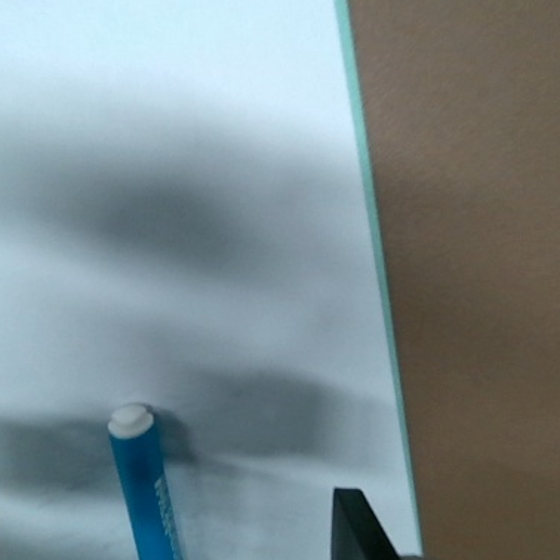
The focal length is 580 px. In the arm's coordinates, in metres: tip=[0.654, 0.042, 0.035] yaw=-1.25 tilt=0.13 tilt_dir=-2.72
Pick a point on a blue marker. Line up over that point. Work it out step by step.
Blue marker: pixel (135, 439)
Going straight down, the gripper lands at: (172, 439)
Gap right in the image ≈ -0.011 m
Gap up in the image ≈ 0.007 m
Image right, in the arm's axes = (cos(yaw), sin(yaw)) = (cos(-1.25), sin(-1.25)) = (0.315, -0.949)
Image up, in the arm's axes = (-sin(yaw), cos(yaw)) = (0.949, 0.315)
Move = gap right × image right + gap up × image up = -0.011 × (0.315, -0.949) + 0.007 × (0.949, 0.315) = (0.003, 0.013) m
Goal = tip + move = (0.654, 0.042) + (0.003, 0.013) = (0.657, 0.055) m
Length of the move = √(0.003² + 0.013²) = 0.013 m
Lined up before moving (within 0.02 m)? 0.013 < 0.02, so yes
